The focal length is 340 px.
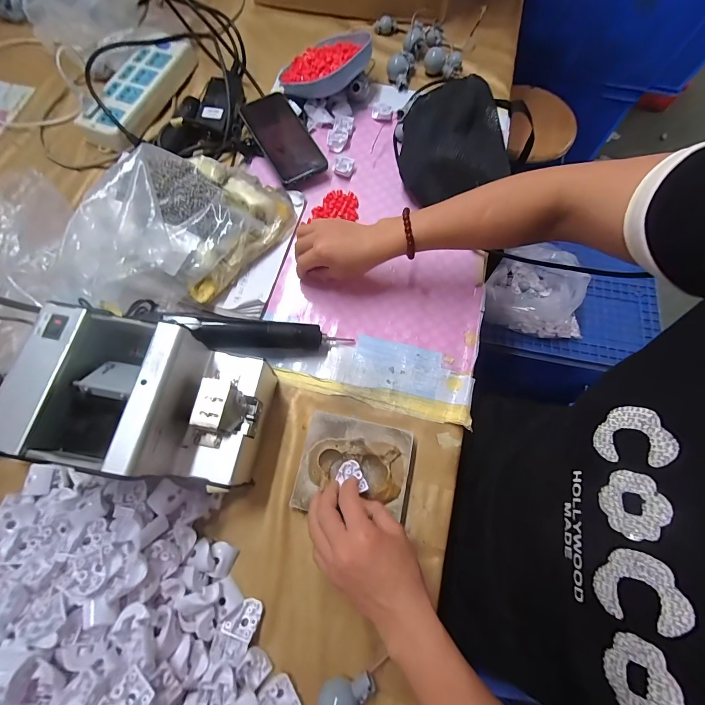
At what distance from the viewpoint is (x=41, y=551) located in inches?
12.51

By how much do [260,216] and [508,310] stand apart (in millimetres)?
569

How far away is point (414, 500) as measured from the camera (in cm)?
38.0

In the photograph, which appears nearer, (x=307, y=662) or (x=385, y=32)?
(x=307, y=662)

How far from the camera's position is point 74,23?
24.37 inches

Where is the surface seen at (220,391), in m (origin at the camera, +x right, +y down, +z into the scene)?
(-0.122, 0.037, 0.316)

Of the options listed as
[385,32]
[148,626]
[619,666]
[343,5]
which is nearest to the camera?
[619,666]

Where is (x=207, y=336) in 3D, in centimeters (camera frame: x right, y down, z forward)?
(-16.4, -1.8, 38.5)

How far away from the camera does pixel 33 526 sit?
13.01 inches

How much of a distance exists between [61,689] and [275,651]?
168mm

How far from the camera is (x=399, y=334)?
1.442 ft

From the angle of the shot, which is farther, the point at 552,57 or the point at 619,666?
the point at 552,57

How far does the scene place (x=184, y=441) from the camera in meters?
0.321

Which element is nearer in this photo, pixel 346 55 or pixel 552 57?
pixel 346 55

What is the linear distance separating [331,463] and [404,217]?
28.2 cm

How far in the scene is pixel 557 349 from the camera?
84.9 cm

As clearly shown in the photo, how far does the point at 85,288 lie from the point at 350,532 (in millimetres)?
410

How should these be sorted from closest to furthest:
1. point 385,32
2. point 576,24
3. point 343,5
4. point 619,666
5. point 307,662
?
point 619,666 < point 307,662 < point 385,32 < point 343,5 < point 576,24

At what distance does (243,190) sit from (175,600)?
0.474 meters

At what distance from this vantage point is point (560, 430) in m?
0.385

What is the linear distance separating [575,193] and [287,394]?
0.357 m

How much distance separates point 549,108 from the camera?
1.050 meters

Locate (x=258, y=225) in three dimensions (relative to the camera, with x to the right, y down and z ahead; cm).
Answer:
(-12.8, -17.2, 46.1)
